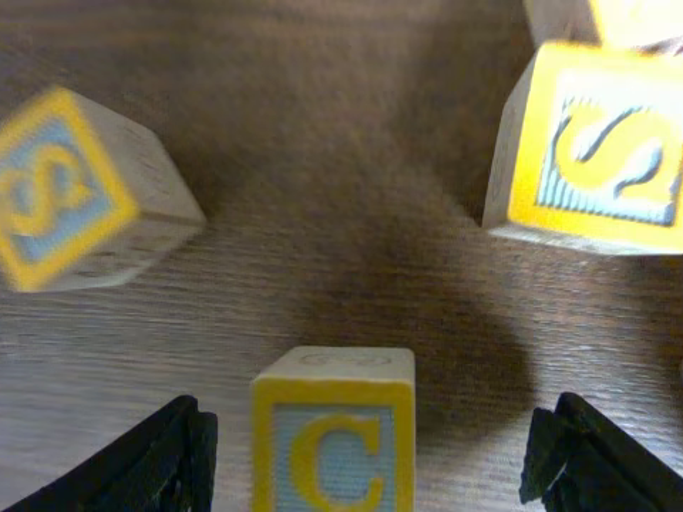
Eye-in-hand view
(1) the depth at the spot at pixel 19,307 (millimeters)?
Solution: Maybe 134mm.
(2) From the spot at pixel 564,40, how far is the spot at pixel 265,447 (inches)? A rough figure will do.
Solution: Close to 4in.
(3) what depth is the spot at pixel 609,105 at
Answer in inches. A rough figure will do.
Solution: Close to 3in.
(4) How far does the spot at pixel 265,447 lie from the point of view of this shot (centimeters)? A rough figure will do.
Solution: It's about 9cm away.
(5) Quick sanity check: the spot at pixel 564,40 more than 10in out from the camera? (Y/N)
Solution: N
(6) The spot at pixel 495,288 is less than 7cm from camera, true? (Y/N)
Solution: N
